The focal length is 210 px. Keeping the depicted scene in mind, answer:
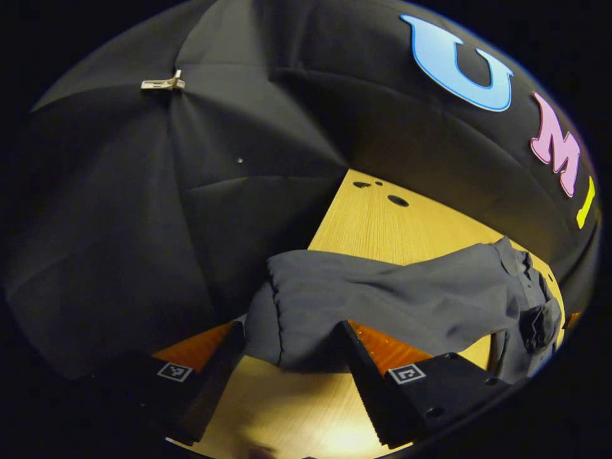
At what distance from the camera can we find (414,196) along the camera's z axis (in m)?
0.510

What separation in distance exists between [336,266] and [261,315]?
88 mm

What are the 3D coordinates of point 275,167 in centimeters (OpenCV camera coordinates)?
(-7.6, -17.5, 48.5)

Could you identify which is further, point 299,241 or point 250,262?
point 299,241

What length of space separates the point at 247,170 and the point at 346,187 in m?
0.239

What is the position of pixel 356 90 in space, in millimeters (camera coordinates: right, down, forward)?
(122, -361, 356)

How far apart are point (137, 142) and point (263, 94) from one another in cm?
30.4

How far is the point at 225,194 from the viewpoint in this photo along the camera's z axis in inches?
17.32

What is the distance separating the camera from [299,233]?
2.068 feet

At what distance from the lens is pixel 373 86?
33.3 centimetres

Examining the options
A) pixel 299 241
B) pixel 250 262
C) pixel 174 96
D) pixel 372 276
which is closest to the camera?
pixel 372 276

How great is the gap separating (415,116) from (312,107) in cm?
25.1

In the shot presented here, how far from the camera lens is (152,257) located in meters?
0.329

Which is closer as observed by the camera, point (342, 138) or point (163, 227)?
point (163, 227)

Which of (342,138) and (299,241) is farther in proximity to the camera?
(299,241)

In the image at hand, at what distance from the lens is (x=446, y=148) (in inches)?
15.17

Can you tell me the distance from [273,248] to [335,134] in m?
0.405

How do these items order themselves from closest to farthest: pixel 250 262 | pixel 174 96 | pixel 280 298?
pixel 280 298 → pixel 174 96 → pixel 250 262

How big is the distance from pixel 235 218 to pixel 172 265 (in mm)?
200

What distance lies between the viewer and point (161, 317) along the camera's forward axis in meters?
0.359

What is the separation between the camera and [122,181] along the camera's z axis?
0.809 ft

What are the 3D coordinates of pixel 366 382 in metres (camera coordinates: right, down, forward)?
(0.031, 0.083, 0.069)

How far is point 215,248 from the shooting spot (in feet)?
1.525
